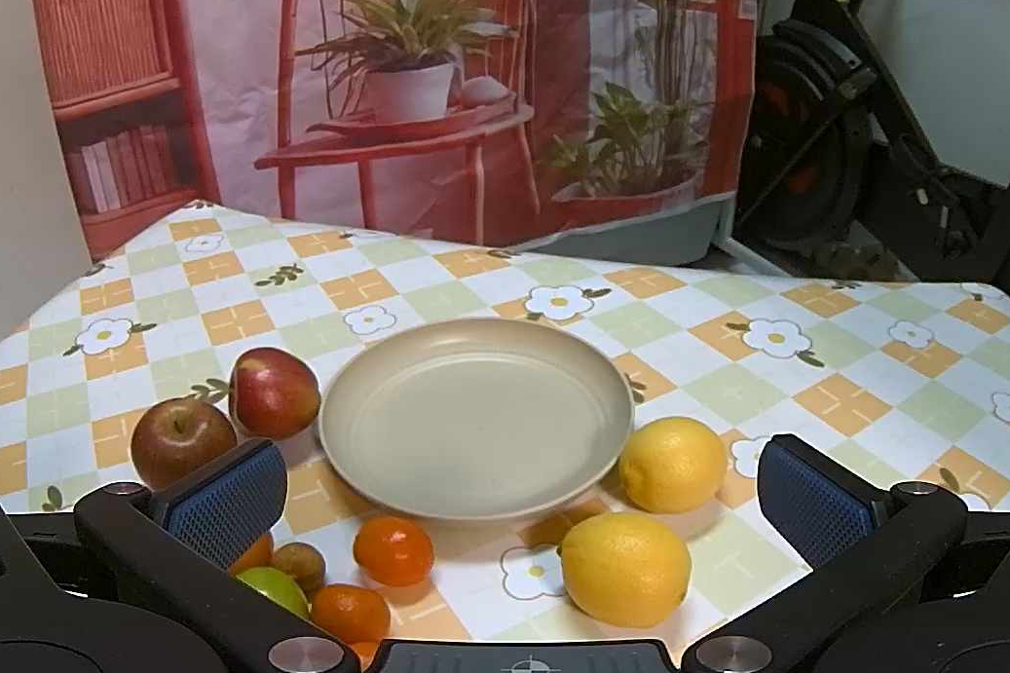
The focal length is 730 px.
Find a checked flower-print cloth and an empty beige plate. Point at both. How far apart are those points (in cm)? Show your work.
Checked flower-print cloth: pixel (848, 371), depth ~ 51.4 cm
Empty beige plate: pixel (478, 420), depth ~ 47.5 cm
Gap in the image plane ~ 27.9 cm
Depth gap = 51.4 - 47.5 = 3.9 cm
Straight-line distance = sqrt(gap in the image plane**2 + depth gap**2) = sqrt(27.9**2 + 3.9**2) = 28.2 cm
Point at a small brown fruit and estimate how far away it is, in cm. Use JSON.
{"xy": [298, 566], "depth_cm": 34.3}
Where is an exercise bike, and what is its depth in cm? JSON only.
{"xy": [969, 214], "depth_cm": 110.8}
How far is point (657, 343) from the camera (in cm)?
55.6
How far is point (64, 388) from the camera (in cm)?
49.6
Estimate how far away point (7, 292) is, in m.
1.14
